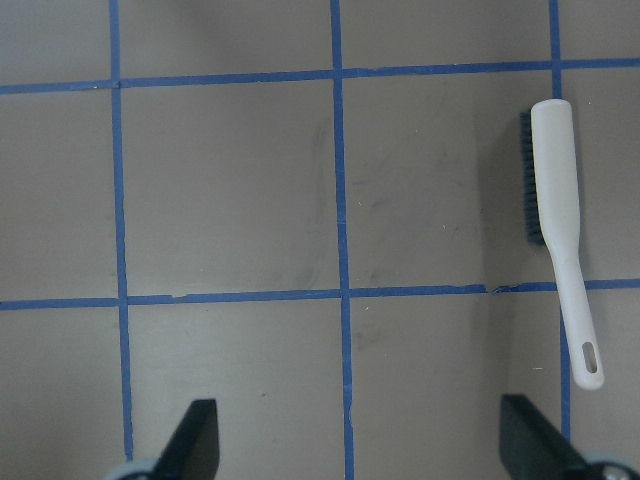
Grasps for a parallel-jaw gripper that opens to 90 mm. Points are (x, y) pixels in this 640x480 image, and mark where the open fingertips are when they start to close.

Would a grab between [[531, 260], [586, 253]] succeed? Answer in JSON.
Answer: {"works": true}

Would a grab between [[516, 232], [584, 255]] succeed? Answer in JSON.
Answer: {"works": true}

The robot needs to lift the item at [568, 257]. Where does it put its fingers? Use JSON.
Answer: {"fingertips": [[523, 245], [584, 238]]}

